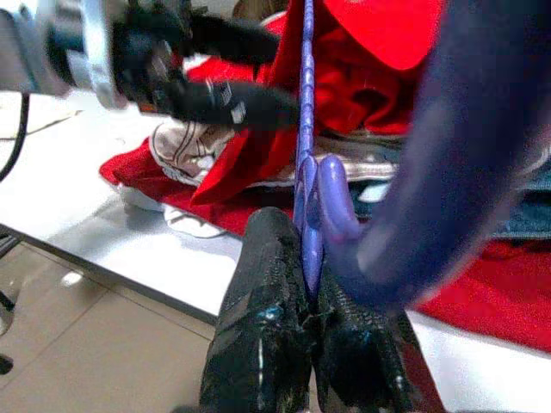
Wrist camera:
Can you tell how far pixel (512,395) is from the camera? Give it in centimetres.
About 16.8 centimetres
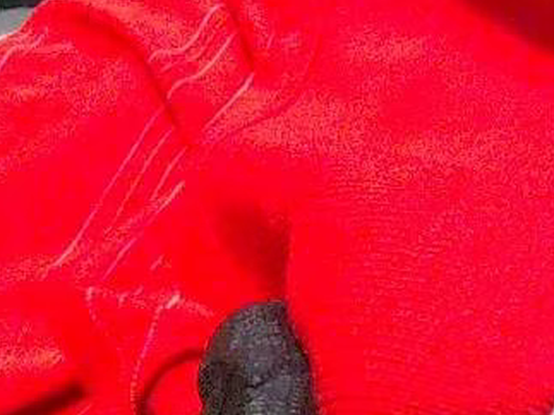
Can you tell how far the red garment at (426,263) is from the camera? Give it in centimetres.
About 6.8 centimetres
